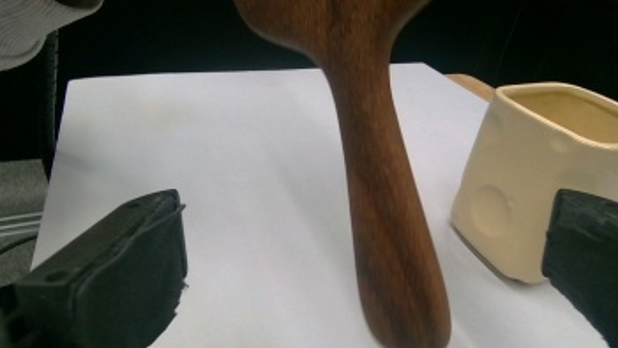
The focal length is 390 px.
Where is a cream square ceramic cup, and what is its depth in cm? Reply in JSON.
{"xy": [562, 138], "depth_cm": 19.7}
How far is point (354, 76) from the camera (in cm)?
11.5
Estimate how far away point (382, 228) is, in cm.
12.4
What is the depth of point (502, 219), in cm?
24.0
